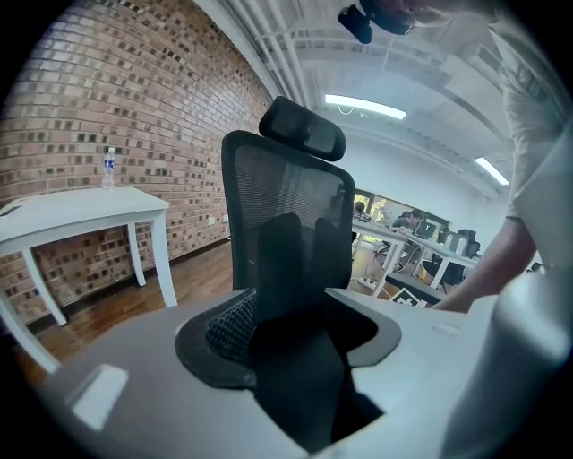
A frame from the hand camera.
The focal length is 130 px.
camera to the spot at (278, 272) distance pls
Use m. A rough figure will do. It's about 0.35 m away.
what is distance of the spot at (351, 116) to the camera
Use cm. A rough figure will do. It's 204 cm away.
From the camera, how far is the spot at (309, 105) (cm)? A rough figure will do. 199 cm, roughly.
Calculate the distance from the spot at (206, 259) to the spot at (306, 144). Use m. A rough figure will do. Roughly 1.47 m in a straight line.
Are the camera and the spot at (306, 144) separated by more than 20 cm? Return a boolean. True
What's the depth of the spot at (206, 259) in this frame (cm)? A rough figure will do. Depth: 133 cm.
